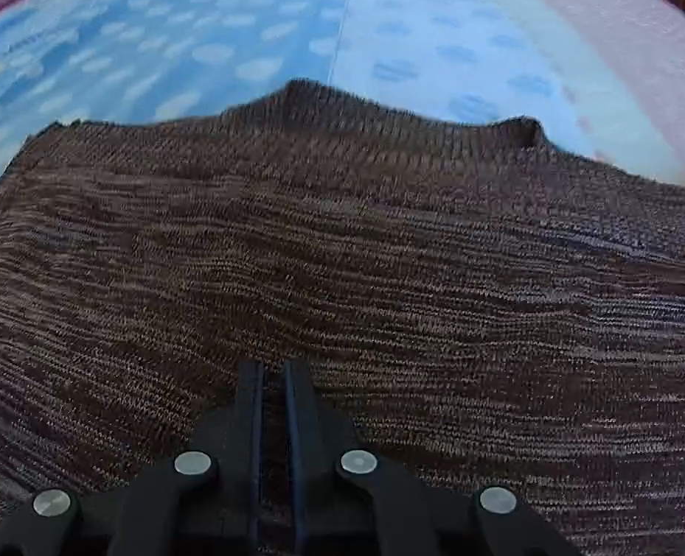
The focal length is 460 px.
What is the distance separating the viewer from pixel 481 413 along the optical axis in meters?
0.105

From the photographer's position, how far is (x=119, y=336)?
12.5 centimetres

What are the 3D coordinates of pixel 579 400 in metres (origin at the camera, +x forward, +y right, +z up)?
(0.102, 0.062, -0.031)

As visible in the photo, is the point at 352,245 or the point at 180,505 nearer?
the point at 180,505

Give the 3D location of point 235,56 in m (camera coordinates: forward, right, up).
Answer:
(0.272, -0.068, 0.149)

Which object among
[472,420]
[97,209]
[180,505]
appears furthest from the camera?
[97,209]

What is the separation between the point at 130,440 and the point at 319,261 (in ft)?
0.247

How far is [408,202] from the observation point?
0.154m

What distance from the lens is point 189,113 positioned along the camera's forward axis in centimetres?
22.2

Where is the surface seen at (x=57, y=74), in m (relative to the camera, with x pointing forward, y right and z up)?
(0.305, -0.240, 0.177)

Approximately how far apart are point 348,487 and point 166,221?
0.113 metres

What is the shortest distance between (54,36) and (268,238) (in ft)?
1.538

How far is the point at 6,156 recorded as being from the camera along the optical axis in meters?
0.218

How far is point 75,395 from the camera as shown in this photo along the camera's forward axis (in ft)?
0.365

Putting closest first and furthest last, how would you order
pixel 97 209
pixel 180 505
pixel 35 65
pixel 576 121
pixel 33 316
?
pixel 180 505 < pixel 33 316 < pixel 97 209 < pixel 576 121 < pixel 35 65

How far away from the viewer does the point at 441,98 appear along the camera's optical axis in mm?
223

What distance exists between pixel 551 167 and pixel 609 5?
0.443 metres

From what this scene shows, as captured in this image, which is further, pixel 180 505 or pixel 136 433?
pixel 136 433

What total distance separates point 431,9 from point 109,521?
1.281 feet

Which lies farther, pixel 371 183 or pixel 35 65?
pixel 35 65

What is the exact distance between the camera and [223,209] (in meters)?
0.145

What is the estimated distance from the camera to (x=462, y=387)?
0.367 feet

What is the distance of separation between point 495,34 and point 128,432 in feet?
1.104
